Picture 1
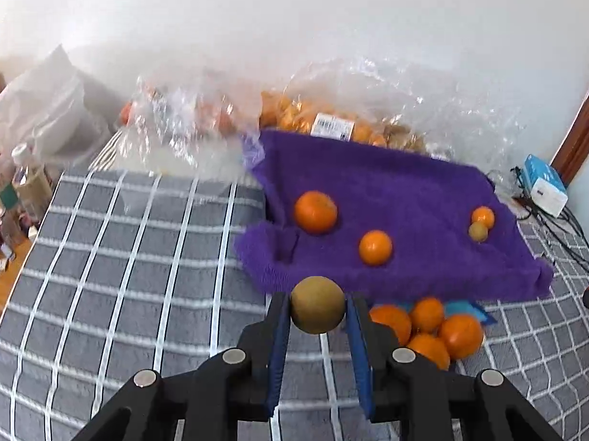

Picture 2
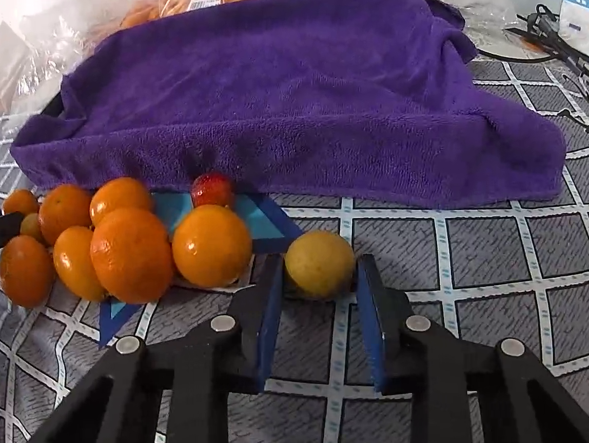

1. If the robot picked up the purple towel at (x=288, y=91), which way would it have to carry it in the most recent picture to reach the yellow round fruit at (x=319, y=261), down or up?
Down.
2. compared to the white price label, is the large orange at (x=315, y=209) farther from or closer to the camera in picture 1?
Closer.
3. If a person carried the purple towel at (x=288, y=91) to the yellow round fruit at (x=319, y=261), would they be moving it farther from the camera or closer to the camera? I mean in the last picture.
Closer.
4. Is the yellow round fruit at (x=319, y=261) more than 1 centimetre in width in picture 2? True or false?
True.
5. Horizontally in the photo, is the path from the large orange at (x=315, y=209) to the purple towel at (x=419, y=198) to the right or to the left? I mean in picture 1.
Right.
